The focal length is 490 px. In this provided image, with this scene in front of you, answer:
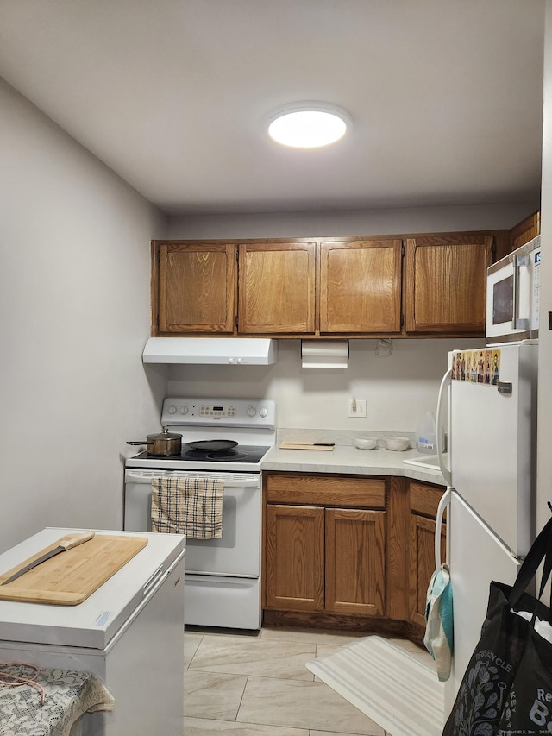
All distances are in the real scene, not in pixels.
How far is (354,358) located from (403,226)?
92cm

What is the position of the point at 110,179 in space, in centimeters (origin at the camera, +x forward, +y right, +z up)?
(258, -87, 99)

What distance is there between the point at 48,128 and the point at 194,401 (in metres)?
1.89

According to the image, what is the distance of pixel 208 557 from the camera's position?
277 centimetres

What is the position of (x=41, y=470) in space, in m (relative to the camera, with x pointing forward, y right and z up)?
(2.00, -0.95, -0.42)

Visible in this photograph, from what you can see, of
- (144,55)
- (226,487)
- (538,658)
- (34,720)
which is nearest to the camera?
(538,658)

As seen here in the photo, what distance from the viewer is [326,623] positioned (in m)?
2.83

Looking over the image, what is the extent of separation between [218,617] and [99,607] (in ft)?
5.29

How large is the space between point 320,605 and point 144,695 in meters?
1.50

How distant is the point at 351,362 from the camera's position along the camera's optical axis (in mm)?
3346

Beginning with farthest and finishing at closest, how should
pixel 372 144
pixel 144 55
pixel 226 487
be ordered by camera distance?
pixel 226 487
pixel 372 144
pixel 144 55

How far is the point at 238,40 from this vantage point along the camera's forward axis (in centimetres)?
152

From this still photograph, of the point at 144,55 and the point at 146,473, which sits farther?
the point at 146,473

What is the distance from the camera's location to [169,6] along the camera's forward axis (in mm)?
1379

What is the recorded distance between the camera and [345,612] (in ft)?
9.09

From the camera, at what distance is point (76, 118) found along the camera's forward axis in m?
2.03

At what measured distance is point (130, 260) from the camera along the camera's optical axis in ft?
9.32

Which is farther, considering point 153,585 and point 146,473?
point 146,473

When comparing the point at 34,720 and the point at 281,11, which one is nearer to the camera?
the point at 34,720

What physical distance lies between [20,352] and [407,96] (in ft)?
5.71

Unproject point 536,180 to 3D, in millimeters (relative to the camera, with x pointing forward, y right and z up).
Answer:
(2691, 1420, 1022)

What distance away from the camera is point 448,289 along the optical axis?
2.91m

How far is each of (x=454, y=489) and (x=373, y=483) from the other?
0.94 meters
